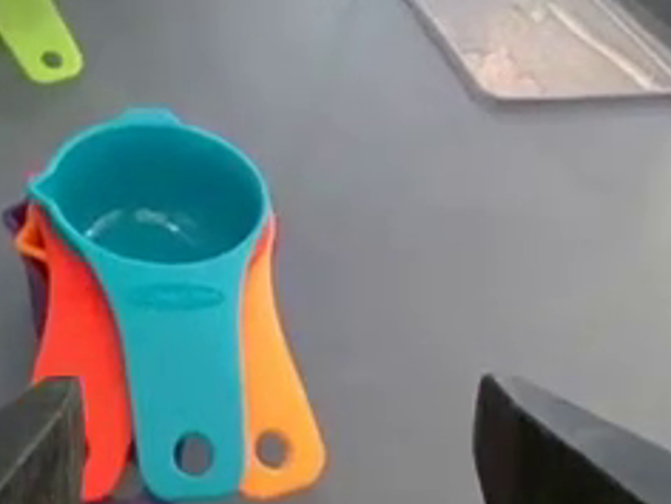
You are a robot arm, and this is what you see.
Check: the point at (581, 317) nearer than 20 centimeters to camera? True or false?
false

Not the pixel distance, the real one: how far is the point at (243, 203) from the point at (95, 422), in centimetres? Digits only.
9

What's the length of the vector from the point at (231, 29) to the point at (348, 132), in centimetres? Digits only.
11

